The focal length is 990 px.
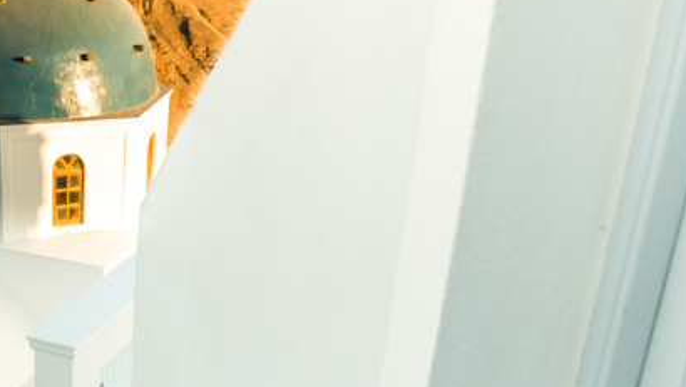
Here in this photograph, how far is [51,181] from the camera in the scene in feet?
45.0

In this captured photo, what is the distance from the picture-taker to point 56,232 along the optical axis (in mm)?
13885

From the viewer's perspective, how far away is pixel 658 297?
4.02 feet

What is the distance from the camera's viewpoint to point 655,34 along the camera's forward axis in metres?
1.20

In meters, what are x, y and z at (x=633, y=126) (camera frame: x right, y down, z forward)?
(0.32, -0.07, 1.23)

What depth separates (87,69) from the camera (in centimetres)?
1392

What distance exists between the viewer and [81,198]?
1404cm

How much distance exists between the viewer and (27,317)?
13.5m

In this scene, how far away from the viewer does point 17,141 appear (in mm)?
13296

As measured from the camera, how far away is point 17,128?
13271 millimetres

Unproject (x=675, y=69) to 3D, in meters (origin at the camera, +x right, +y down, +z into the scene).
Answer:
(0.35, -0.13, 1.17)

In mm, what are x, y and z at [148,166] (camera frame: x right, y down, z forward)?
(-2951, -422, 14780)

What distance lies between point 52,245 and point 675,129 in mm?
13282
